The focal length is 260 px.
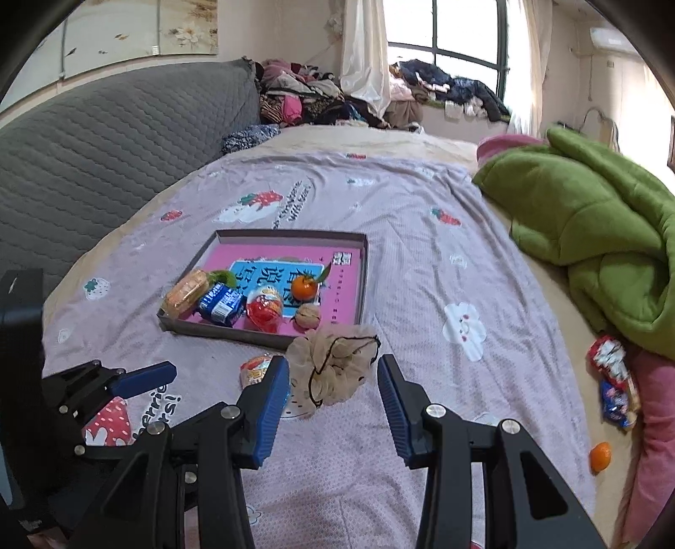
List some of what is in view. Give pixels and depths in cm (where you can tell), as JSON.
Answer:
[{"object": "pouch", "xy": [333, 372], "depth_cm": 25.3}, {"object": "green quilt", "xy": [591, 228]}, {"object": "loose tangerine", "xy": [600, 456]}, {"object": "grey quilted headboard", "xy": [106, 148]}]

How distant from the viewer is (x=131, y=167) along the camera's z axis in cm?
63.1

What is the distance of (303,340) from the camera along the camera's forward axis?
0.26m

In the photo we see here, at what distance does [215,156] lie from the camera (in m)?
1.07

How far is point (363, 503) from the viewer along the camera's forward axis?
0.18m

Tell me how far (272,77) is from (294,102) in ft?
1.02

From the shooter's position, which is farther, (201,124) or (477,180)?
(201,124)

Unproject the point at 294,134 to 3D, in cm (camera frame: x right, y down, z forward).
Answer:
(-22.6, -89.8, 123.5)

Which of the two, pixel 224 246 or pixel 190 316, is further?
pixel 224 246

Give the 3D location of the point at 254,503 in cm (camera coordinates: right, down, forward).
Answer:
(-7.5, 19.4, 17.6)

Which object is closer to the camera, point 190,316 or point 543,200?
point 190,316

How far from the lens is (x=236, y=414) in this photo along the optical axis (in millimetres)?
75

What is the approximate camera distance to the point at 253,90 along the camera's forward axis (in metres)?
1.27

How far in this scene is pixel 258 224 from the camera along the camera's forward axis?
1.741ft

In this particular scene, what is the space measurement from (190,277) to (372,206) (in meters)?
0.41

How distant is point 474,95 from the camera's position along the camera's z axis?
1.75 meters

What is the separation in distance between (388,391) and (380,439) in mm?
175

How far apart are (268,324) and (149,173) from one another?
903 millimetres
